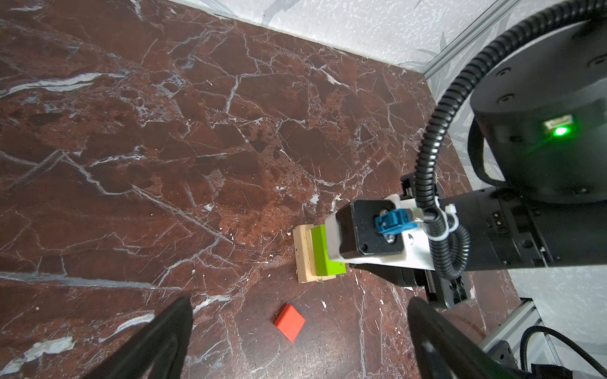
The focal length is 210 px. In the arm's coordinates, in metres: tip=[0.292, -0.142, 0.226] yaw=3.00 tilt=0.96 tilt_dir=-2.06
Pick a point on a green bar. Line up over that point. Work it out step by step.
Green bar: pixel (327, 267)
Going straight down, the gripper lands at: (226, 298)
Offset right in the picture ≈ 0.107 m
Offset up in the picture ≈ 0.032 m
Picture right, in the arm's axes = (cos(yaw), sin(yaw)) = (cos(3.00), sin(3.00)) = (-0.990, 0.141)
Picture up, in the arm's axes = (-sin(yaw), cos(yaw)) = (-0.141, -0.990)
Move = offset right × picture right + offset up × picture up = 0.107 × (-0.990, 0.141) + 0.032 × (-0.141, -0.990) = (-0.110, -0.017) m
Target = tip + move = (0.292, -0.142) + (-0.110, -0.017) = (0.182, -0.159) m
Length of the move = √((-0.110)² + (-0.017)²) = 0.111 m
Lined up before moving (within 0.02 m)? 0.111 ≥ 0.02, so no
